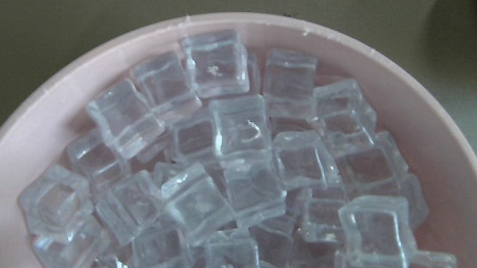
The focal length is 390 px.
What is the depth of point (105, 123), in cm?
16.1
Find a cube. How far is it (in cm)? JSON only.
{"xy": [130, 127], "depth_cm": 16.3}
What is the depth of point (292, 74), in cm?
15.7
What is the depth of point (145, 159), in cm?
17.6
